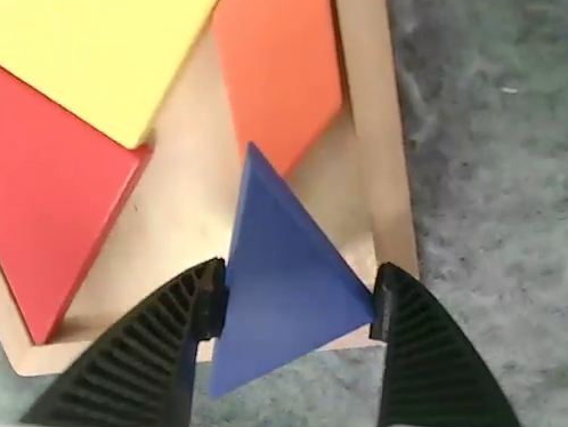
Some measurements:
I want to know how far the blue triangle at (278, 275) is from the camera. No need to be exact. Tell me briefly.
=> The blue triangle at (278, 275) sits about 11 cm away.
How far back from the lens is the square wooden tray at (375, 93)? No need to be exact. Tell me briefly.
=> Maybe 11 cm.
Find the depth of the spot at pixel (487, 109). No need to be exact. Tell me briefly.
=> Somewhere near 12 cm.
